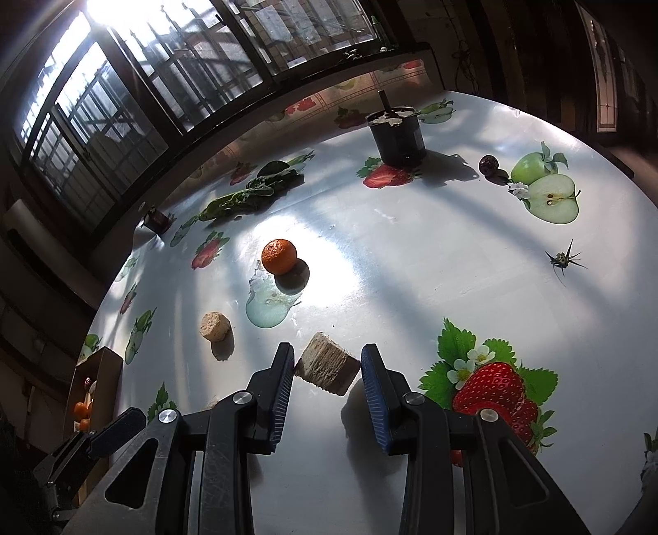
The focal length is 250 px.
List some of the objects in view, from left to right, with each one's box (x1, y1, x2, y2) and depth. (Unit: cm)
1. orange tangerine: [262, 239, 297, 275]; 21.3 cm
2. dark brown ball: [479, 155, 499, 177]; 18.4 cm

